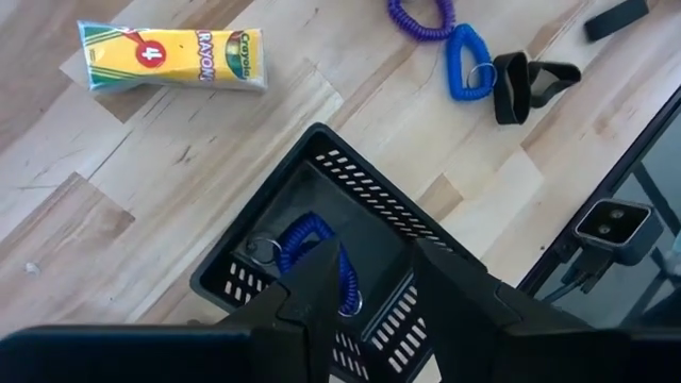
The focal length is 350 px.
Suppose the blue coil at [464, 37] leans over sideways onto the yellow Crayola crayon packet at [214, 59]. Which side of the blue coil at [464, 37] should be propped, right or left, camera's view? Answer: Left
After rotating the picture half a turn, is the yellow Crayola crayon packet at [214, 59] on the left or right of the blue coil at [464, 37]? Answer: Right
